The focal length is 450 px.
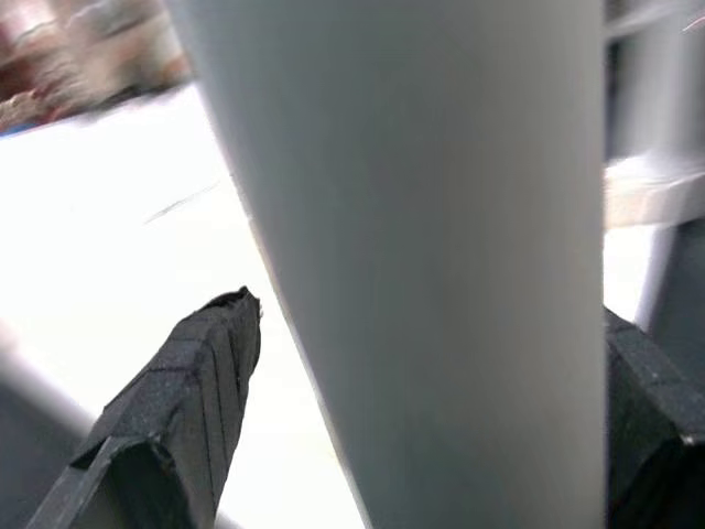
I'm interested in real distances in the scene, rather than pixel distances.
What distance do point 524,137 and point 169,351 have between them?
0.061 metres

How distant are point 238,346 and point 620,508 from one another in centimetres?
6.6

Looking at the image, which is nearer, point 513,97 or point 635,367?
point 513,97

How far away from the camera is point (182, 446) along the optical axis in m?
0.061

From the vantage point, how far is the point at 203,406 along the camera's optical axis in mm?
68

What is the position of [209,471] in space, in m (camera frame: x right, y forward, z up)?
(-0.022, 0.068, -0.032)

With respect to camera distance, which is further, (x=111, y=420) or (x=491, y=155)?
(x=111, y=420)

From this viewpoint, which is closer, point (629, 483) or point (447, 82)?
point (447, 82)

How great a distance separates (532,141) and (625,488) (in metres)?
0.053

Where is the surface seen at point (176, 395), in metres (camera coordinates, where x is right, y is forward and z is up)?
(-0.024, 0.063, -0.019)

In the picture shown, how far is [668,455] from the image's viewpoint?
0.057 meters

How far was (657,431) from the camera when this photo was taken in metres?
0.058

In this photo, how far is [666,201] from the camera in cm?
31.0

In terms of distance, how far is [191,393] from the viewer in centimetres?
6.4

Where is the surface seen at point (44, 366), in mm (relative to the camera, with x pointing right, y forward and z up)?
(-224, 326, -76)

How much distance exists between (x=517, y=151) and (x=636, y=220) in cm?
32.8

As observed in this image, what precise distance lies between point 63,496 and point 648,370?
77 mm

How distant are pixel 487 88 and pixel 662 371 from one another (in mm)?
53

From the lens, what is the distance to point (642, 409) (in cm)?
6.1

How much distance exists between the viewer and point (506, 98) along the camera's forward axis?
0.032 m

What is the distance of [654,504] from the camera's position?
0.190 feet
